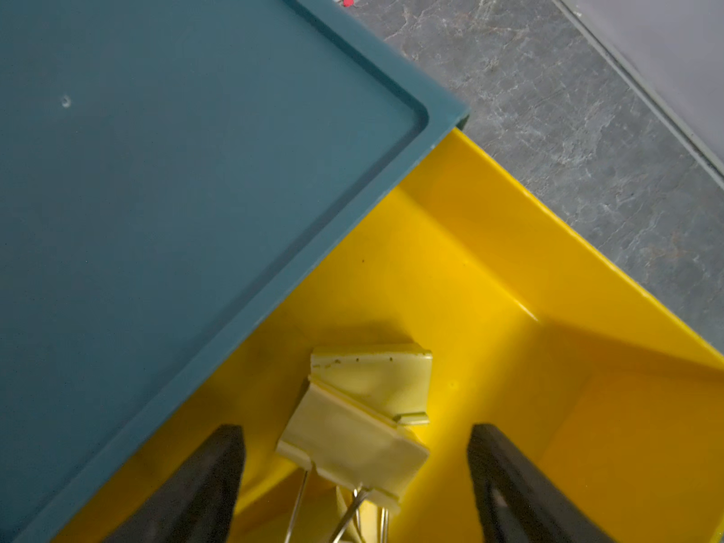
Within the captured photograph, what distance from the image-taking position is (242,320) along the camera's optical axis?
0.082m

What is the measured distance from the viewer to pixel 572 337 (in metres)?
0.141

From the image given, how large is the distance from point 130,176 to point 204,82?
0.041 m

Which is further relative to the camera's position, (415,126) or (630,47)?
(630,47)

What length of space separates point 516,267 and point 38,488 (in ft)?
0.549

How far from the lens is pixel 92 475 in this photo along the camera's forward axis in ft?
0.235

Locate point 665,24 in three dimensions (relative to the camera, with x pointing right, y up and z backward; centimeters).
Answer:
(37.6, 28.8, -39.1)

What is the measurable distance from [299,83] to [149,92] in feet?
0.174

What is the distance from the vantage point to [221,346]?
0.261 feet

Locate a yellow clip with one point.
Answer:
(354, 449)

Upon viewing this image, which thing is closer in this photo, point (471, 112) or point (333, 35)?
point (333, 35)

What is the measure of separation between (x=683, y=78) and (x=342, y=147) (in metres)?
0.545

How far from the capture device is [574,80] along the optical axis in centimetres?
38.7

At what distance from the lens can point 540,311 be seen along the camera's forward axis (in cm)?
14.4

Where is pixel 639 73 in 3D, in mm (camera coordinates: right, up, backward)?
(357, 240, -406)

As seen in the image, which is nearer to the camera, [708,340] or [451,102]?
[451,102]

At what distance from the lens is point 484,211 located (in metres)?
0.123

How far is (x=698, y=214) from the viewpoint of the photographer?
1.155ft
